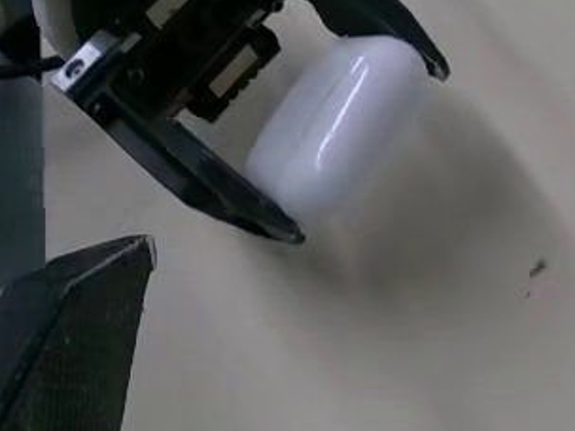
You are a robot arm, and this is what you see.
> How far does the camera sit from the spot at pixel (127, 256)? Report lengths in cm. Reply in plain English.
About 9.9 cm from the camera.
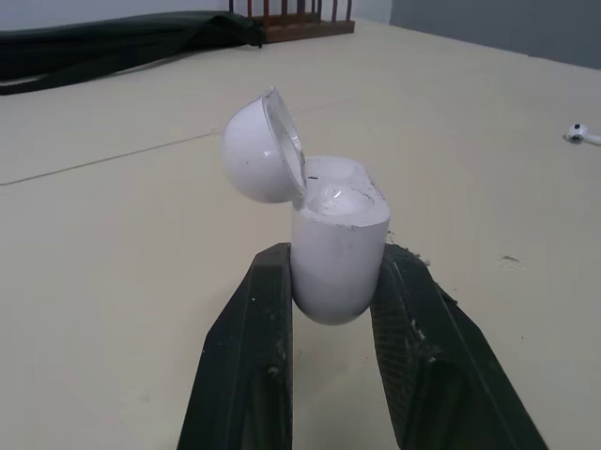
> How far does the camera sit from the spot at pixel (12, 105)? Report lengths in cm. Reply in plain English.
About 35.0 cm from the camera.
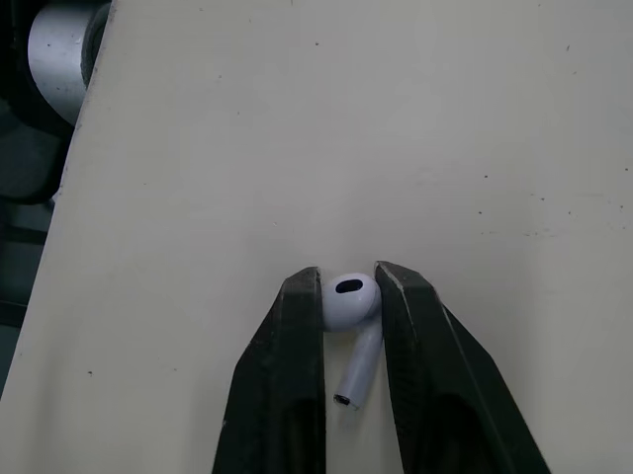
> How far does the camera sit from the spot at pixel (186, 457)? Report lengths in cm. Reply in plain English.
About 10.2 cm from the camera.
